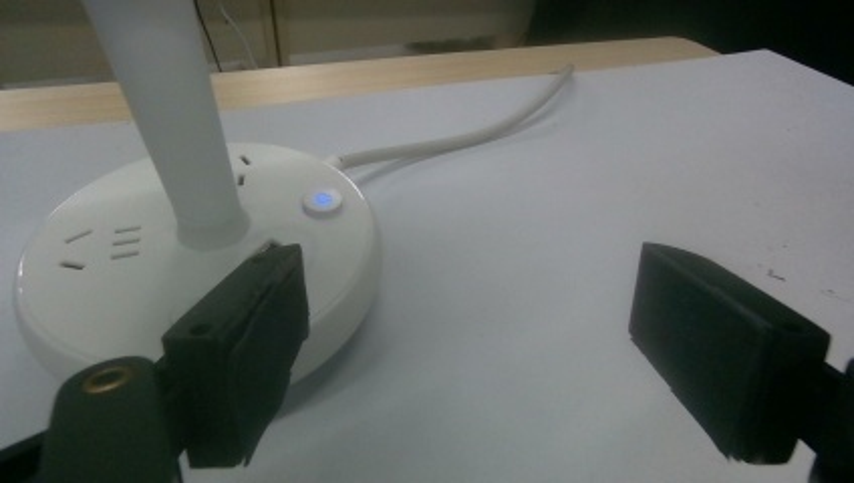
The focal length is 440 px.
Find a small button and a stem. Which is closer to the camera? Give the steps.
Small button: at (323, 202), depth ≈ 16.7 cm
Stem: at (172, 111), depth ≈ 11.5 cm
Depths: 11.5 < 16.7
Closer: stem
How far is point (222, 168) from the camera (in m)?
0.133
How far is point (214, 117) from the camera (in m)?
0.124
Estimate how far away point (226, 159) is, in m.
0.135
